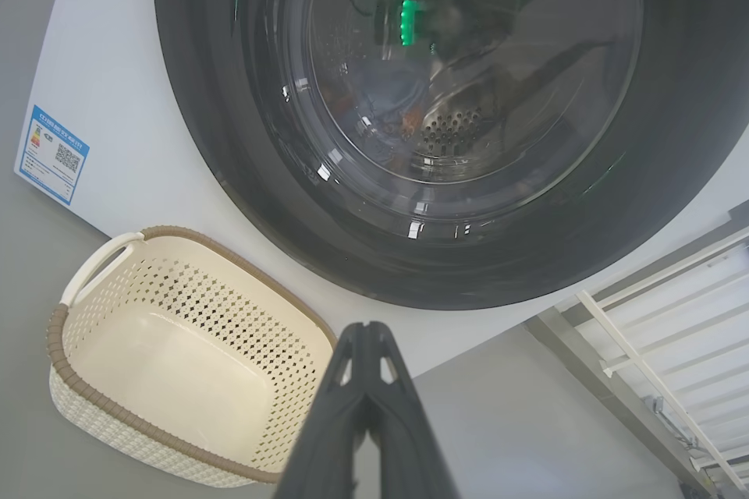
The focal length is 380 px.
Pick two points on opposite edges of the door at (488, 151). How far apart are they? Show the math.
True span ≈ 46.4 cm
Edges: (199, 151), (729, 151)
Apparent span = 729 - 199 = 530 px
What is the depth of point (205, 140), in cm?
36.3
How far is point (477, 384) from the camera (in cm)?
102.5
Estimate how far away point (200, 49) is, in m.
0.318
